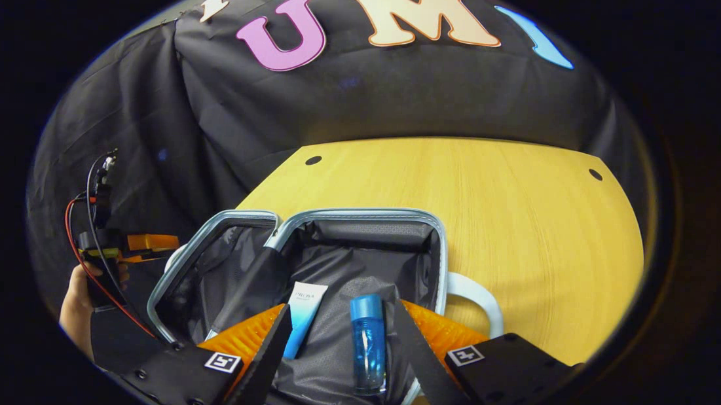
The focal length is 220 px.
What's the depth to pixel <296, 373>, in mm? 169 millimeters
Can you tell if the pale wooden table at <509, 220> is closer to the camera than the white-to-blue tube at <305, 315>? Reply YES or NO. NO
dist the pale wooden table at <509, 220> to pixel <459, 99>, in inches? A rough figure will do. 16 inches
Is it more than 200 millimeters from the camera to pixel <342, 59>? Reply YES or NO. YES
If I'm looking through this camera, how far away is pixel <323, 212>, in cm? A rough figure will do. 31 centimeters
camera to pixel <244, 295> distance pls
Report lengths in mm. 215 millimeters
